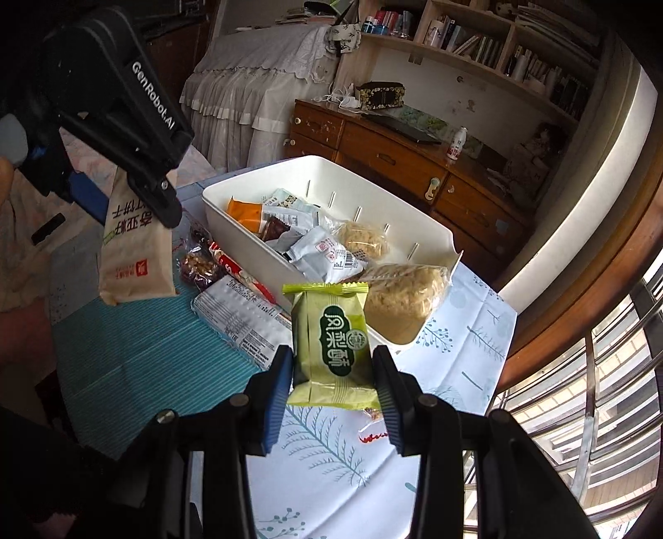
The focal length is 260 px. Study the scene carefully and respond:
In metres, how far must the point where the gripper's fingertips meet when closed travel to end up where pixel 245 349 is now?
0.119

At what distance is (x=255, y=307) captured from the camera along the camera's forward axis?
0.241 metres

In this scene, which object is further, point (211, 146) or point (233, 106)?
point (211, 146)

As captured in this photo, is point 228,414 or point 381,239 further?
point 381,239

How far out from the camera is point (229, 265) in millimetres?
248

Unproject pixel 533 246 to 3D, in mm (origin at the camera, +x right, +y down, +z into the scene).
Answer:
(503, -97, 480)

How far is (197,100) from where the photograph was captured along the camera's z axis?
1.305 meters

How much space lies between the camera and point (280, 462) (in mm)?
186

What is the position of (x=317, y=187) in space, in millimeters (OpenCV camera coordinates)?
(-28, -184, 452)

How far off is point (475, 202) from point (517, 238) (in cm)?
18.5

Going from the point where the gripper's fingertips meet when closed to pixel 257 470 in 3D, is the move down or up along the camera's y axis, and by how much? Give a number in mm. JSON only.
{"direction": "down", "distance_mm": 129}

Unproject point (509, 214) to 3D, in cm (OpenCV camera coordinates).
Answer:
(56.1, -22.6, 63.8)

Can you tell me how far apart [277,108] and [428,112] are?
0.792 metres

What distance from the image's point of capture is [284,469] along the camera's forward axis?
0.599 feet

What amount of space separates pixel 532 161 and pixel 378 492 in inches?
48.94

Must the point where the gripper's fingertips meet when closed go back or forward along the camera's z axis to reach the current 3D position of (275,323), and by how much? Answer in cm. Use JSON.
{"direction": "forward", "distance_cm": 10.7}

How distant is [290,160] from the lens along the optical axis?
0.378m

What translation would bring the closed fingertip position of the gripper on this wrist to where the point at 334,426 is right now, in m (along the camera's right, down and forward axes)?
(0.001, 0.102, 0.092)

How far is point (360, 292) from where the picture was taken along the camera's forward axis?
13.8 cm

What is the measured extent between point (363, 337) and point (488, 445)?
0.077 m

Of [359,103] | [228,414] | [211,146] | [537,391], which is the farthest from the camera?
[211,146]

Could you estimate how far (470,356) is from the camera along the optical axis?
1.020ft

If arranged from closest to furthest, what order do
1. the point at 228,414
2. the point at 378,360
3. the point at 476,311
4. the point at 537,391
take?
the point at 228,414 → the point at 378,360 → the point at 476,311 → the point at 537,391

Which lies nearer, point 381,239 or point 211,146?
point 381,239

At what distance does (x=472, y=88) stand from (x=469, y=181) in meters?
0.694

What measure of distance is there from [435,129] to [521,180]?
1.746 feet

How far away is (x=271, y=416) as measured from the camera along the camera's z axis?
0.073 m
